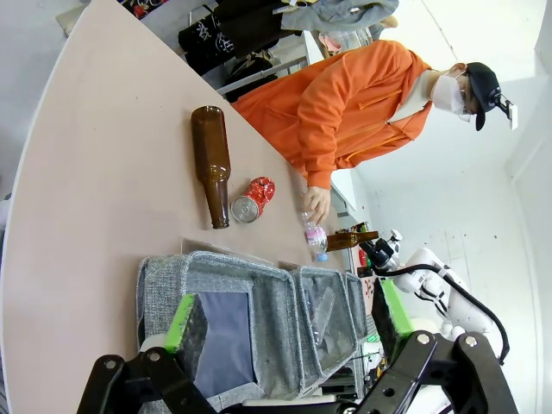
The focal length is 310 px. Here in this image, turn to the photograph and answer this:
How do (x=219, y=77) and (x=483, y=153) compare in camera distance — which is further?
(x=483, y=153)

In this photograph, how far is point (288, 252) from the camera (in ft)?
2.44

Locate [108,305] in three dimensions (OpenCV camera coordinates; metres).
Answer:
(-0.175, 0.098, 0.284)

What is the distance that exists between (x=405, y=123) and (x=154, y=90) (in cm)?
80.4

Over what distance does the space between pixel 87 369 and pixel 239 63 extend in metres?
2.64

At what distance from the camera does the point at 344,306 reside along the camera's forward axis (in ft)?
2.59

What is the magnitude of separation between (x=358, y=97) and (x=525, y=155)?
126.38 inches

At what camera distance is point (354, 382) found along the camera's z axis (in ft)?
6.53

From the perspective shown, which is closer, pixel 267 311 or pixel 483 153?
pixel 267 311

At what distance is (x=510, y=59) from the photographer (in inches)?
78.78

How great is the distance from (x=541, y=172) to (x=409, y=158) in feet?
5.26

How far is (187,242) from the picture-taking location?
423 millimetres

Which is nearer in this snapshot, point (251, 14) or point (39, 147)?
point (39, 147)

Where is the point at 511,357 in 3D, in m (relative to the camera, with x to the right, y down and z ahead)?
(2.530, 1.563, 2.390)

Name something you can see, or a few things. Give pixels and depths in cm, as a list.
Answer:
- red can [252,198]: 53.5 cm

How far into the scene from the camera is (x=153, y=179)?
38.7cm

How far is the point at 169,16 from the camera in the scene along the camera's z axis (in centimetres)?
173.6

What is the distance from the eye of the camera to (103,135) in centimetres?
32.0
